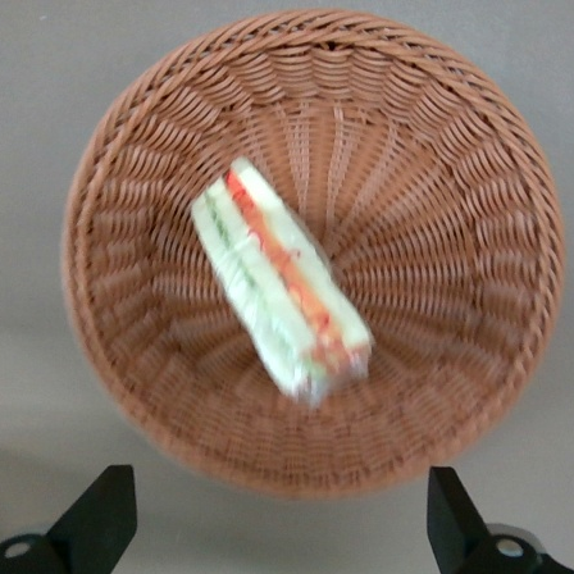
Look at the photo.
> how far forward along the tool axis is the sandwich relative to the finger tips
~91 mm
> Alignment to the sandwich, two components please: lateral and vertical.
8 mm left; 49 mm up
